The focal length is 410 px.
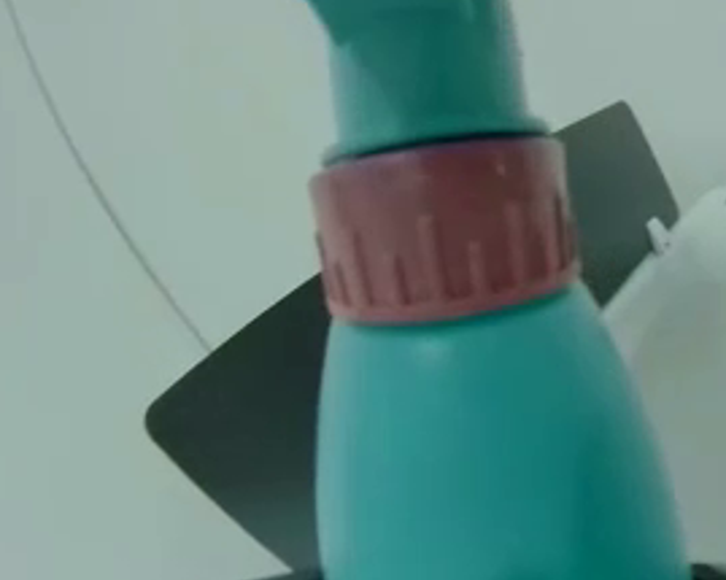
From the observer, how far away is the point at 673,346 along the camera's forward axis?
0.32 m

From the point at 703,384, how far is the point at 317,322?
343 mm

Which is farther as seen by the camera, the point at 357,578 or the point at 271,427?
the point at 271,427

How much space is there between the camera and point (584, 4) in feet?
2.28

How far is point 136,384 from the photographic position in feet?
1.78

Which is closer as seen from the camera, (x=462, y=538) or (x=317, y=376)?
(x=462, y=538)

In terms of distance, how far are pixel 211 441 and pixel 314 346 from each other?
11.7cm

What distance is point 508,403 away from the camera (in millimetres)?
56

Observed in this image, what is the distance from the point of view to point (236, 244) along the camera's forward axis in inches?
24.70

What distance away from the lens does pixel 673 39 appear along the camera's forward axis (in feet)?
1.92

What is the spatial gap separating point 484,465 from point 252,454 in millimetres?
324

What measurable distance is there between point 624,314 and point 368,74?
1.688ft

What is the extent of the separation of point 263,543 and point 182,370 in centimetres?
30.4

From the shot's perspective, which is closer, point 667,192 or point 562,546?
point 562,546

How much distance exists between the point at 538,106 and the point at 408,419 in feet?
3.40

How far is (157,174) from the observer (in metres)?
0.61

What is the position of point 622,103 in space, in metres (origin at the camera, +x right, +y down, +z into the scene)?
(0.398, -0.331, 0.566)

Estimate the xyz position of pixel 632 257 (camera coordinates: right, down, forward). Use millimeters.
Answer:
(395, -64, 523)

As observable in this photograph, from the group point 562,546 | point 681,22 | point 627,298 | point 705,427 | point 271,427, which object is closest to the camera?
point 562,546

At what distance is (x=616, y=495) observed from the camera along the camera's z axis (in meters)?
0.05

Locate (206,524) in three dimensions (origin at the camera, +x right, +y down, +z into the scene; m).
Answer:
(-0.233, 0.305, 0.519)

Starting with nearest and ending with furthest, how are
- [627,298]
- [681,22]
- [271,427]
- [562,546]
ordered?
[562,546], [271,427], [627,298], [681,22]

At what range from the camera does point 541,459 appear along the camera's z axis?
0.176 feet
